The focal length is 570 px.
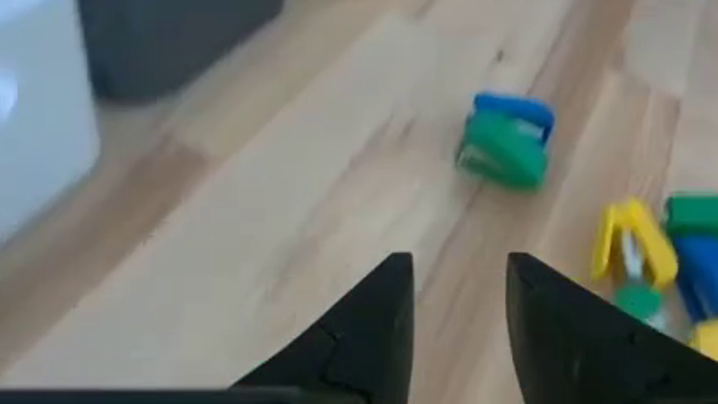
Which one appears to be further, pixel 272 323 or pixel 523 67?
pixel 523 67

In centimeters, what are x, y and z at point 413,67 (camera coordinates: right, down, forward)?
(2.9, -7.1, 29.4)

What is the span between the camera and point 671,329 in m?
0.205

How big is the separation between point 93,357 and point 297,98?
0.459ft

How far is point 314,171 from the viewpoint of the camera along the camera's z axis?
24.1cm

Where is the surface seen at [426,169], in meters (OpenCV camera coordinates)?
(0.030, -0.014, 0.247)

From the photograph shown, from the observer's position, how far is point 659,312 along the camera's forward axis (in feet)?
0.680

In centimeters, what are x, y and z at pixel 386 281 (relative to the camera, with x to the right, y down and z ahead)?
(0.4, 1.3, 9.0)

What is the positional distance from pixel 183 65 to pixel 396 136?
10.1 cm

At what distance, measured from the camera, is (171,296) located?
200 mm

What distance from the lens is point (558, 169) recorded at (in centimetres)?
25.4

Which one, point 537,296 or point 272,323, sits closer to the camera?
point 537,296

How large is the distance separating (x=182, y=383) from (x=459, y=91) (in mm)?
185

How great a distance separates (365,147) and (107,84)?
0.113m

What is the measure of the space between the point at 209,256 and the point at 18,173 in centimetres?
6.9

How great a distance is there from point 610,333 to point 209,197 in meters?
0.184

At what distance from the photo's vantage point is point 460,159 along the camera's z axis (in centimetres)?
24.9

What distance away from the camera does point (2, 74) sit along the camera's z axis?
0.174 metres

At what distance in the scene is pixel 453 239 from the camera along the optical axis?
8.85 inches

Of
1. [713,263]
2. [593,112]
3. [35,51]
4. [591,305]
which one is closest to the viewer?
[591,305]

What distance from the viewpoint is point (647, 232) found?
213 mm

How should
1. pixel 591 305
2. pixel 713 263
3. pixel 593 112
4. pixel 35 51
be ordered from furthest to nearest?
pixel 593 112 > pixel 713 263 > pixel 35 51 > pixel 591 305

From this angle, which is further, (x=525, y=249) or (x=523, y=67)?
(x=523, y=67)
